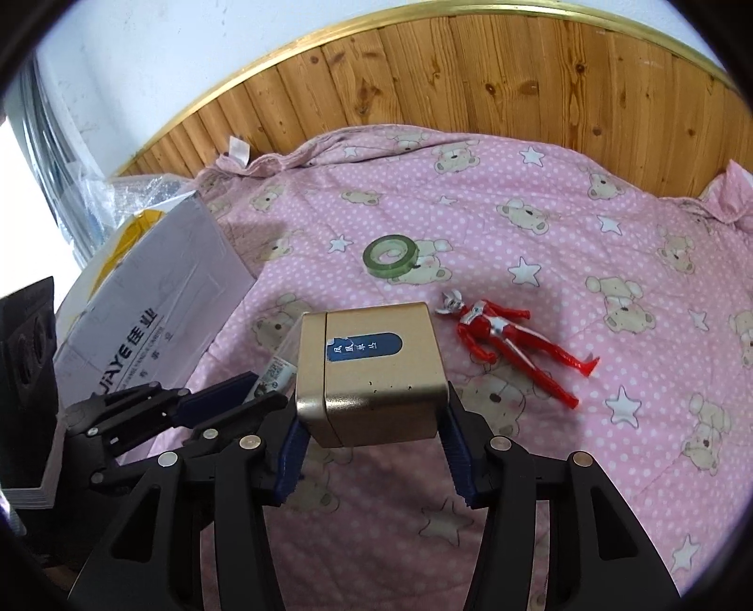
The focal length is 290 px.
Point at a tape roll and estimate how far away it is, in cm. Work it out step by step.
Location: (396, 242)
Opposite edges: (366, 266), (416, 245)
Apparent span = sqrt((416 - 366)^2 + (266 - 245)^2) = 54 px
Physical span ≈ 4.8 cm
Distance from the camera = focal length * physical span / apparent span = 290 * 4.8 / 54 = 25.8 cm
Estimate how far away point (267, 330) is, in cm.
24.3
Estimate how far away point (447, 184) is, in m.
0.293
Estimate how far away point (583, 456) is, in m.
0.062
